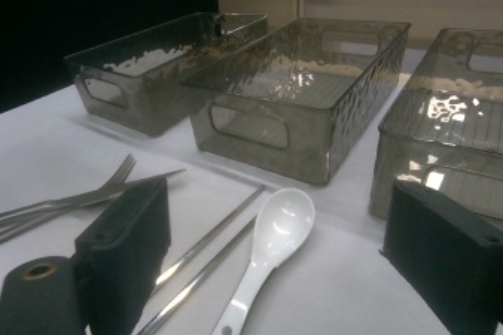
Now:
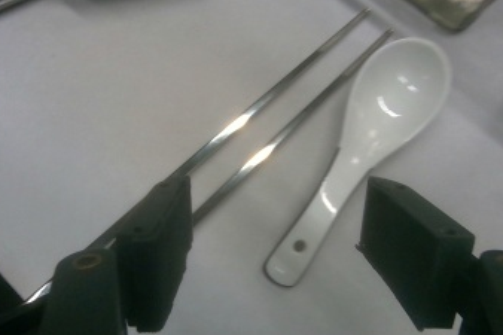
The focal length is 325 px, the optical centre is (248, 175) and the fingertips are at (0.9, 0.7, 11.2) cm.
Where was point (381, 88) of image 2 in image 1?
[273, 218]
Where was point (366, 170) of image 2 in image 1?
[271, 269]
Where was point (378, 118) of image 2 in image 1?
[273, 235]
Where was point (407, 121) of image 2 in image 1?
[294, 234]
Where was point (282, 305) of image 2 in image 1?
out of view
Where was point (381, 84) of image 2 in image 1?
[272, 216]
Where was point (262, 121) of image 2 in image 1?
[192, 263]
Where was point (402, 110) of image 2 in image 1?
[290, 229]
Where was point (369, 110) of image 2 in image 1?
[267, 233]
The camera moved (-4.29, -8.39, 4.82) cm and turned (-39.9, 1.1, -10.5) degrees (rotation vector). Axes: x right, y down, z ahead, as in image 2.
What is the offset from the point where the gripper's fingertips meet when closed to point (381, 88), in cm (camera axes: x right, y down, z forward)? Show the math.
In image 1: (273, 218)
Lens distortion: small
With the camera's turn undone = (273, 218) rotated by (39.9, -1.1, 10.5) degrees = (284, -25)
Parallax in y = -25 - 88 = -113 px
Pixels from centre = -25 - 175 = -200 px
Depth = (focal length × move down - pixels from centre × move ahead) / parallax = (325 × (-8.39) - (-200) × 4.82) / (-113) = (-2726.75 - (-964)) / (-113) = -1762.75 / (-113) = 15.6 cm
Right of the camera = (x - centre x) × depth / focal length = (381 - 248) × 15.6 / 325 = 6.4 cm
Down from the camera = (y - centre y) × depth / focal length = (88 - 175) × 15.6 / 325 = -4.2 cm
From the fingertips = (right, down, depth) - fingertips = (6.4, -4.2, 15.6) - (0.9, 0.7, 11.2) = (5.5, -4.9, 4.4) cm
Is that point where the fingertips would close? no
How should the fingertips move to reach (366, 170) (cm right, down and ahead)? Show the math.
In image 1: (271, 269)
Lens distortion: small
With the camera's turn undone = (271, 269) rotated by (39.9, -1.1, 10.5) degrees = (269, 36)
Parallax in y = 36 - 170 = -134 px
Pixels from centre = 36 - 175 = -139 px
Depth = (focal length × move down - pixels from centre × move ahead) / parallax = (325 × (-8.39) - (-139) × 4.82) / (-134) = (-2726.75 - (-669.98)) / (-134) = -2056.77 / (-134) = 15.3 cm
Right of the camera = (x - centre x) × depth / focal length = (366 - 248) × 15.3 / 325 = 5.6 cm
Down from the camera = (y - centre y) × depth / focal length = (170 - 175) × 15.3 / 325 = -0.2 cm
From the fingertips = (right, down, depth) - fingertips = (5.6, -0.2, 15.3) - (0.9, 0.7, 11.2) = (4.7, -0.9, 4.1) cm
Is that point where the fingertips would close? no
